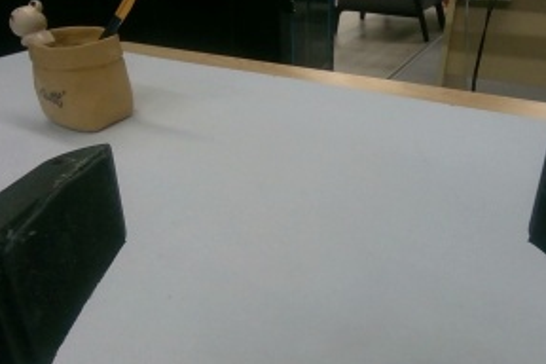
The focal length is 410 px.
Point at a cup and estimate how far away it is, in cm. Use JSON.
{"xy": [80, 80], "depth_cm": 34.2}
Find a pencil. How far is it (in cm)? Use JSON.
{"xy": [127, 0], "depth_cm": 34.6}
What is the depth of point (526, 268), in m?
0.213
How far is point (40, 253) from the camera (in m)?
0.062
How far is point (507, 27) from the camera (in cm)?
138.0
